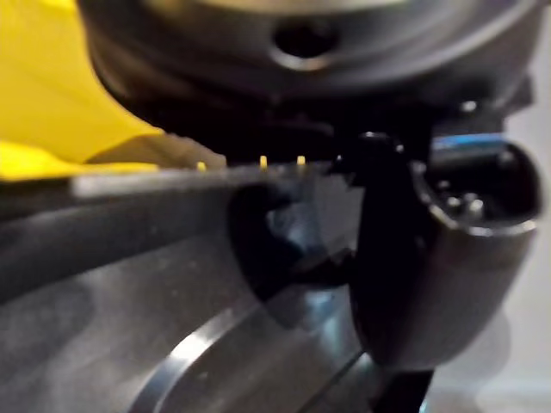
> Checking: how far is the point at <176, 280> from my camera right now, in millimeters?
80 millimeters
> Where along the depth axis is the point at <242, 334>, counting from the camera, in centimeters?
8.8 centimeters
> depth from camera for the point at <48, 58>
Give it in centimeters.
9.3 centimeters
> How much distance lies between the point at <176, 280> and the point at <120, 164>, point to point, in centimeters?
6.1 centimeters
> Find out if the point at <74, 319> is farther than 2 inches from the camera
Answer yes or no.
Yes
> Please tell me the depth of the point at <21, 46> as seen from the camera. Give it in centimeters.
8.7 centimeters
